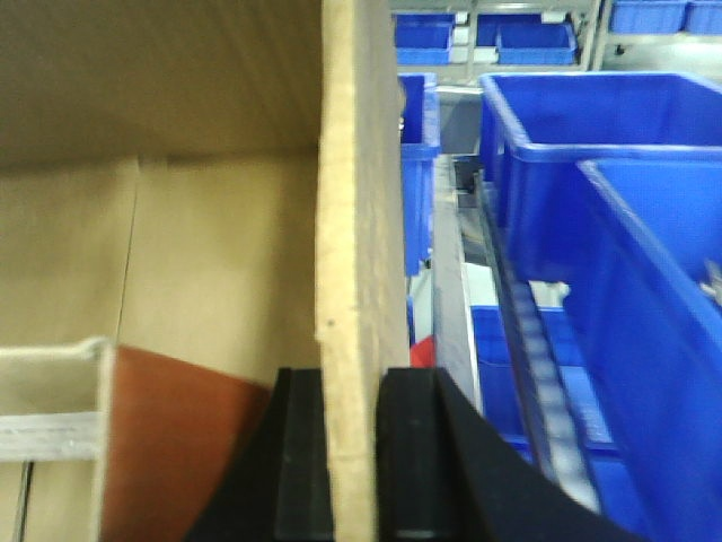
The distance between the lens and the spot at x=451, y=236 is 82 cm.
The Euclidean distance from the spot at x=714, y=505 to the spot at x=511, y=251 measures 40 cm.
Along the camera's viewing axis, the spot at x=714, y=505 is 31 cm out.
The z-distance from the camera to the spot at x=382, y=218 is 14 cm.
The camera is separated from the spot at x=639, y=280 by 42 cm.
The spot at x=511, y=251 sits 68 cm from the camera.
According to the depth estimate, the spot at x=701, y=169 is 57 cm from the camera.
